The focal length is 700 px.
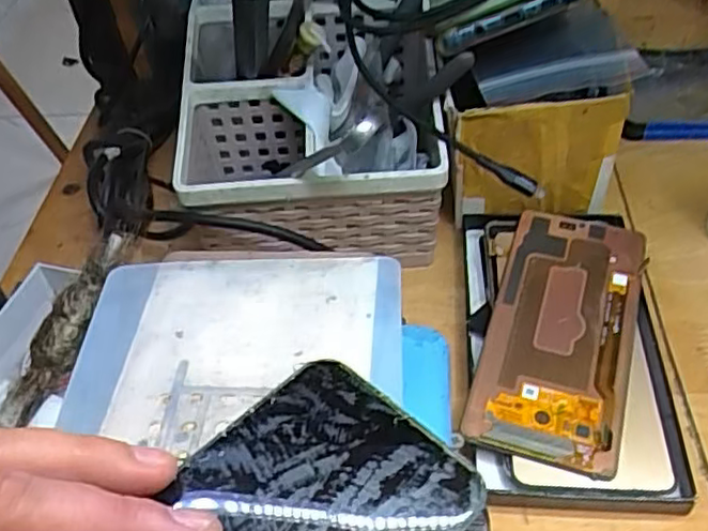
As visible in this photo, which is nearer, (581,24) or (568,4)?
(568,4)

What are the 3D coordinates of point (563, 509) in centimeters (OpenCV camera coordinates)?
(9.4, 10.9, 31.7)

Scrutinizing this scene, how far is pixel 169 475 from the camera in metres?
0.192

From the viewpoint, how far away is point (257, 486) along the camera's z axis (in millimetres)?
192

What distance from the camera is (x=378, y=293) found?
23.9cm

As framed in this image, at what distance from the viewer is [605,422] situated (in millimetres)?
325

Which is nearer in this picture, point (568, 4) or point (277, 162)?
point (568, 4)

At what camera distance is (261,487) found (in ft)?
0.627

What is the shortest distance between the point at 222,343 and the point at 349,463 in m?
0.063

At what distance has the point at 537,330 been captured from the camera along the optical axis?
1.184 feet

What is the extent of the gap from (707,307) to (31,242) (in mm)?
418

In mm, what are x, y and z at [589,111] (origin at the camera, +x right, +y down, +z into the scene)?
(123, -80, 366)

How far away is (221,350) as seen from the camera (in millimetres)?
229

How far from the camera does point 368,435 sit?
0.198m

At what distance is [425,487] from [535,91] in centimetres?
24.3

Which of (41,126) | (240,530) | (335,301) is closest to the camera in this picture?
(240,530)

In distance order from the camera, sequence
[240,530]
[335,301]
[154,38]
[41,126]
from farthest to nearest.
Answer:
[41,126]
[154,38]
[335,301]
[240,530]

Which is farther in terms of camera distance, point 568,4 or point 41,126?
point 41,126

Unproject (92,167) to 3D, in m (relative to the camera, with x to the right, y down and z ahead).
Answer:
(-0.170, -0.064, 0.458)

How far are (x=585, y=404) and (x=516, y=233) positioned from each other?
11.1cm

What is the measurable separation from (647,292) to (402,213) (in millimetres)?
137

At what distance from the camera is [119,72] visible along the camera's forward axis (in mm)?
556

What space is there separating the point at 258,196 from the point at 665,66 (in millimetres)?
304
